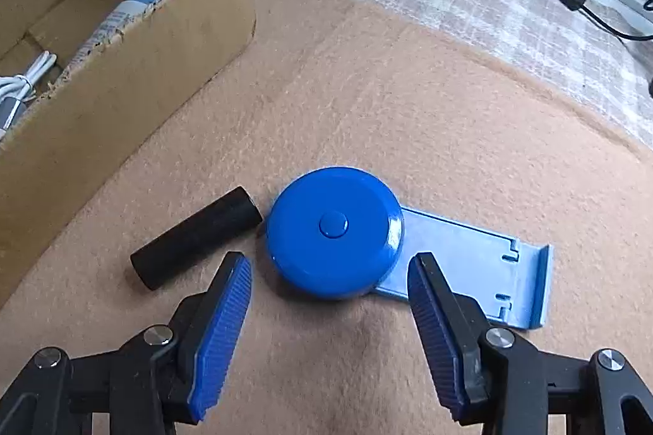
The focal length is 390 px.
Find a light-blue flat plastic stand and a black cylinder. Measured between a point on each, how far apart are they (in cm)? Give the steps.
Light-blue flat plastic stand: pixel (478, 258), depth ≈ 14.3 cm
Black cylinder: pixel (197, 237), depth ≈ 13.4 cm
Offset in the image plane ≈ 10.7 cm
Depth offset = 14.3 - 13.4 = 0.9 cm
Straight-line distance = sqrt(offset in the image plane^2 + depth offset^2) = sqrt(10.7^2 + 0.9^2) = 10.7 cm
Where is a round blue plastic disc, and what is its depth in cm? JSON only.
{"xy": [333, 231], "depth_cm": 13.5}
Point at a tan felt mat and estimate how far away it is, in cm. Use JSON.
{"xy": [452, 127], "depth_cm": 17.9}
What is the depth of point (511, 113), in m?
0.185
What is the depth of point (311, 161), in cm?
16.7
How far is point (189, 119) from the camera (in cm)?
17.6
